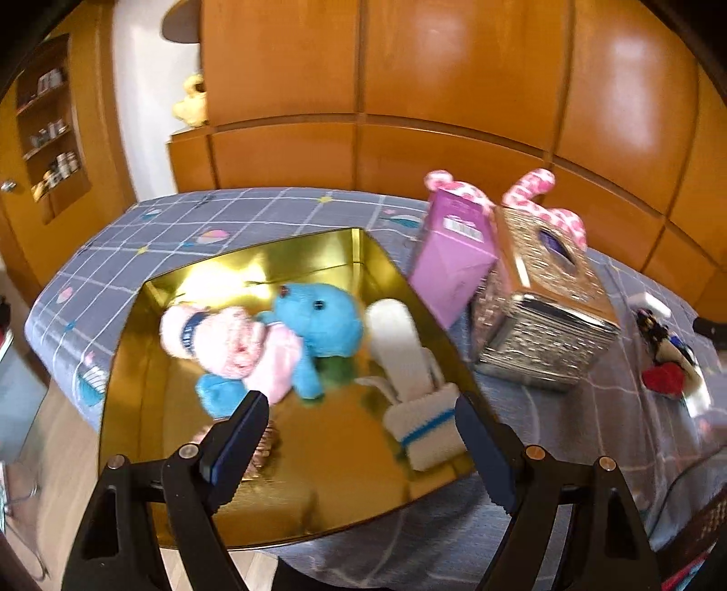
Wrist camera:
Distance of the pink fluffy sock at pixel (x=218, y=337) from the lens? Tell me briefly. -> 18.8 cm.
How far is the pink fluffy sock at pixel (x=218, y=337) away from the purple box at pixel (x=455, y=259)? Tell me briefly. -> Just about 19.8 cm.
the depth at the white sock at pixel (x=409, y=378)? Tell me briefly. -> It's 18.4 cm away.
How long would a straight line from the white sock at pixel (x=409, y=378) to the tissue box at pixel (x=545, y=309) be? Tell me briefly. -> My estimate is 11.0 cm.
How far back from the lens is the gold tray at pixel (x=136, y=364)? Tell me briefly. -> It's about 21.1 cm away.
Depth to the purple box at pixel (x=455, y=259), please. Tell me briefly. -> Looks like 22.2 cm.
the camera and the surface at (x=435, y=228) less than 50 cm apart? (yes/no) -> yes
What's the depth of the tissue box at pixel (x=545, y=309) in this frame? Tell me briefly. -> About 16.7 cm.
